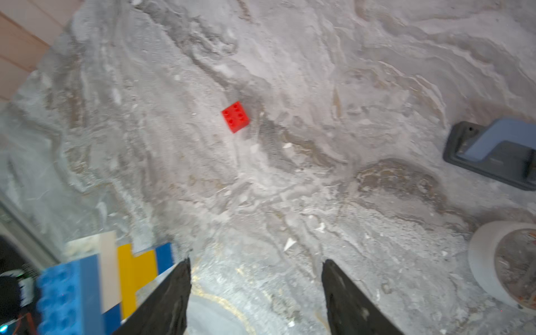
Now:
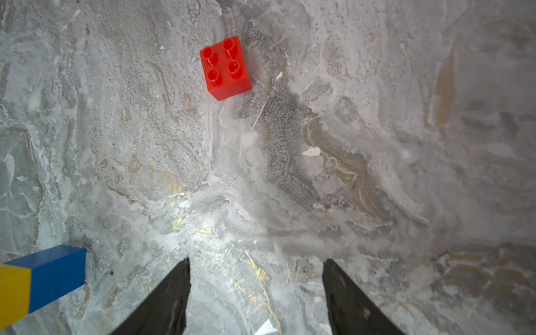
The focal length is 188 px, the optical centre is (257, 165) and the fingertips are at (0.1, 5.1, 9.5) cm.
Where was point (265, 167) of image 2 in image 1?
[266, 160]
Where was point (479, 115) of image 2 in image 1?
[353, 110]
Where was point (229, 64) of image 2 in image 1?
[238, 115]
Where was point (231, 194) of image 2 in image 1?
[252, 179]
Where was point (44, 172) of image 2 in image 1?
[130, 204]
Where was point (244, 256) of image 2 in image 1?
[268, 209]
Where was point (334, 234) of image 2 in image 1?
[309, 181]
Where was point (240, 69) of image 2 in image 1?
[244, 115]
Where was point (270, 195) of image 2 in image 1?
[273, 173]
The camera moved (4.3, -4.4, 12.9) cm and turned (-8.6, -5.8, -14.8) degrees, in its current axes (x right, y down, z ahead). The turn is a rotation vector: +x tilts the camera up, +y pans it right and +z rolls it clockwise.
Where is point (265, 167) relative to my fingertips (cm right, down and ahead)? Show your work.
In image 1: (266, 160)
Lens distortion: small
With the camera's turn undone = (266, 160) rotated by (8.6, 5.8, 14.8) degrees = (290, 137)
Parallax in y = 137 − 167 = -30 px
Pixels from centre = 137 − 165 = -28 px
Depth = (focal length × move down − pixels from centre × move ahead) / parallax = (188 × (-4.4) − (-28) × 12.9) / (-30) = (-827.2 − (-361.2)) / (-30) = -466 / (-30) = 15.5 cm
Right of the camera = (x − centre x) × depth / focal length = (265 − 257) × 15.5 / 188 = 0.7 cm
Down from the camera = (y − centre y) × depth / focal length = (167 − 165) × 15.5 / 188 = 0.2 cm
From the fingertips = (right, down, depth) − fingertips = (0.7, 0.2, 15.5) − (0.1, 5.1, 9.5) = (0.6, -4.9, 6.0) cm
Between the fingers? no
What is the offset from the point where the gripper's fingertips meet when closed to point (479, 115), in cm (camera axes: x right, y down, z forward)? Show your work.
In image 1: (353, 110)
Lens distortion: small
With the camera's turn undone = (353, 110) rotated by (8.6, 5.8, 14.8) degrees = (400, 106)
Parallax in x = 400 − 479 = -79 px
Pixels from centre = 400 − 257 = 143 px
Depth = (focal length × move right − pixels from centre × move ahead) / parallax = (188 × 4.3 − 143 × 12.9) / (-79) = (808.4 − 1844.7) / (-79) = -1036.3 / (-79) = 13.1 cm
Right of the camera ≈ 15.5 cm
Down from the camera ≈ -3.2 cm
From the fingertips = (right, down, depth) − fingertips = (15.5, -3.2, 13.1) − (0.1, 5.1, 9.5) = (15.4, -8.3, 3.6) cm
Between the fingers? no
